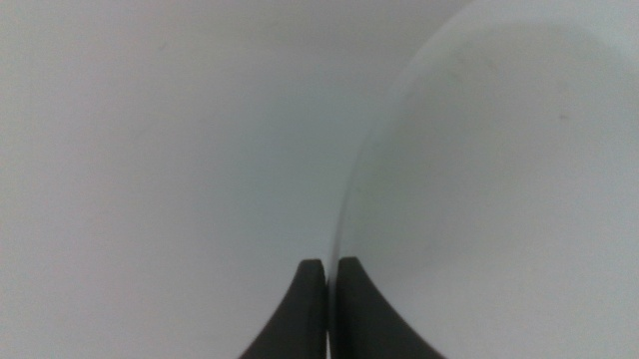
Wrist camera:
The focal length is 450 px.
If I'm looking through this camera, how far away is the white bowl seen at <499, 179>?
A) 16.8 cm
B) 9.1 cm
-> A) 16.8 cm
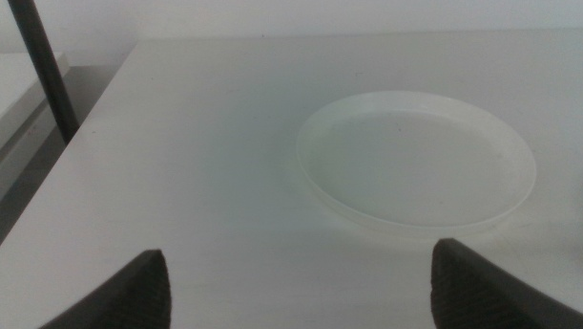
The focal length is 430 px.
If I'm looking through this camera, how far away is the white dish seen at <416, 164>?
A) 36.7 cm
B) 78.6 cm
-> A) 36.7 cm
